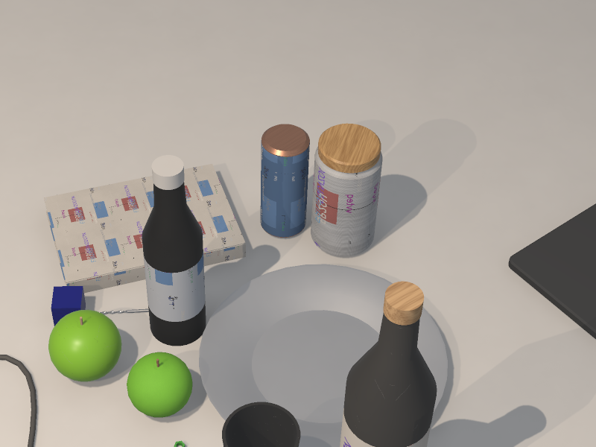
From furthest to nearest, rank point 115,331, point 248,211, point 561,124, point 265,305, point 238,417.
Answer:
1. point 561,124
2. point 248,211
3. point 265,305
4. point 115,331
5. point 238,417

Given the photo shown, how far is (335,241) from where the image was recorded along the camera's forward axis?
1.317m

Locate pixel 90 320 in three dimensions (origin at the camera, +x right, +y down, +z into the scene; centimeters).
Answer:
(-20.8, 9.7, 117.5)

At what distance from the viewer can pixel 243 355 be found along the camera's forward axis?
1.226 m

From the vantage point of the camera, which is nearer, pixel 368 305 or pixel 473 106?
pixel 368 305

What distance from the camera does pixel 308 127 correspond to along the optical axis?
4.910 ft

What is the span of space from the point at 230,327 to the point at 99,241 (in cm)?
19.0

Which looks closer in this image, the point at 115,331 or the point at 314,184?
the point at 115,331

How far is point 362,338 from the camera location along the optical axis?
1250 mm

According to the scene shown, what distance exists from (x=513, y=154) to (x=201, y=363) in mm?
512

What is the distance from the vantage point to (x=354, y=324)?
1264 millimetres

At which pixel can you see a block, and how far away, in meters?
[66,301], 1.239 meters

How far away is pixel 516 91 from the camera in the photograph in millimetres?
1561

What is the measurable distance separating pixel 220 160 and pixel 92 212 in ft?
0.610

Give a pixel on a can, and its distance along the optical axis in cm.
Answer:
(284, 179), 128.7 cm

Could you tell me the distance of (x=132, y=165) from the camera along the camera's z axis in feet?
4.713

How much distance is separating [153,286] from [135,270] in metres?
0.111

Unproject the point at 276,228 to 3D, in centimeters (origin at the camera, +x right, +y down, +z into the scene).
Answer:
(-2.4, 0.6, 134.2)

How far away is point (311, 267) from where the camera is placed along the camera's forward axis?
130.1cm
